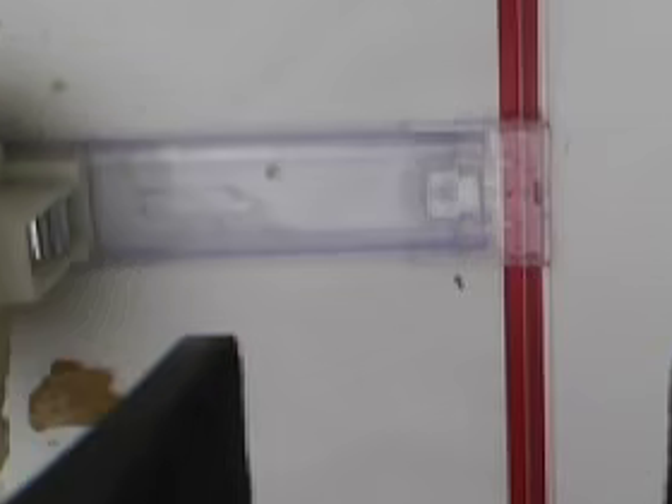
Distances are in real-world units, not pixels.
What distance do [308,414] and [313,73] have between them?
9.3cm

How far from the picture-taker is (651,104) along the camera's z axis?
28.5 centimetres

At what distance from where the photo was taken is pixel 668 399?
31.3 cm

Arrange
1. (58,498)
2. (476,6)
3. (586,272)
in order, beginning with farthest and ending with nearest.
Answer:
(586,272)
(476,6)
(58,498)

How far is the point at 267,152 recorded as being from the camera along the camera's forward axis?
0.30 meters

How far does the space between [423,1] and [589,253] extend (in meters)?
0.08

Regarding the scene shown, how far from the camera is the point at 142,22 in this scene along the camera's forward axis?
0.954 feet

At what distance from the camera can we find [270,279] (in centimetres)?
31.1

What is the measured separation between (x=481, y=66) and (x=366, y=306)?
7.1cm

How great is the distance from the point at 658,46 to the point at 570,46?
0.072 feet

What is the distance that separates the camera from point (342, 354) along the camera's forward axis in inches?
12.47

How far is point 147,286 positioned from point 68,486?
224 mm

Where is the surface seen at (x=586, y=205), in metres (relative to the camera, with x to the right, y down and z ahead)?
(0.064, -0.012, 0.296)

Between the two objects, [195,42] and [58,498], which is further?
[195,42]

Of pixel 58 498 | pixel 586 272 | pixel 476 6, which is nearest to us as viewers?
pixel 58 498

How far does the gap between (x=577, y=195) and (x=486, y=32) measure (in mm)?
49

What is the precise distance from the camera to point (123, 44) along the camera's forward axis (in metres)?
0.29

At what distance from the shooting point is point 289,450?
0.33 m

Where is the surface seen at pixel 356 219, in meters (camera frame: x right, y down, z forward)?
(0.005, -0.008, 0.303)

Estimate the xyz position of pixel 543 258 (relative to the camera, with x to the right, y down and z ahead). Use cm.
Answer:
(5.3, 0.2, 30.1)

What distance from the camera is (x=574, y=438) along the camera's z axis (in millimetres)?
319

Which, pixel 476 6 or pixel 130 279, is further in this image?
pixel 130 279

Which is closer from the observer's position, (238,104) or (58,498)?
(58,498)
